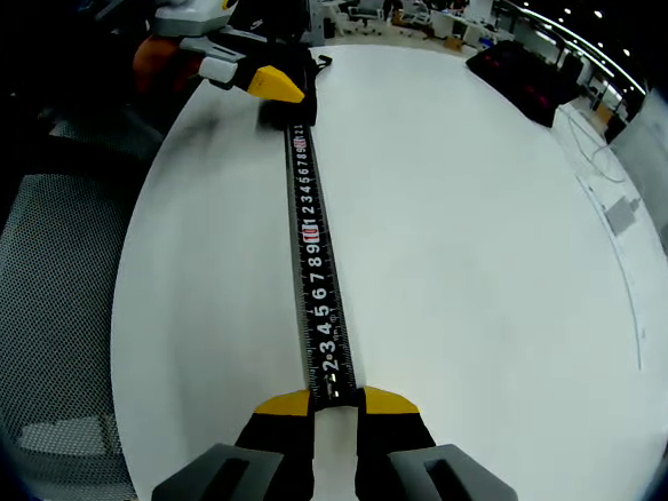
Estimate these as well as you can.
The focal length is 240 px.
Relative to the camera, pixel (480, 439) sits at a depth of 3.7 in.
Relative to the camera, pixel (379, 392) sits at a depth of 3.6 in.
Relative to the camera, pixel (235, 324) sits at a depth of 5.5 in.
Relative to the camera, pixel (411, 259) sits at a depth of 6.0 in.
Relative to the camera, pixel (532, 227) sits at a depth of 6.3 in.
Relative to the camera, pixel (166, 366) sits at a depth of 5.0 in.
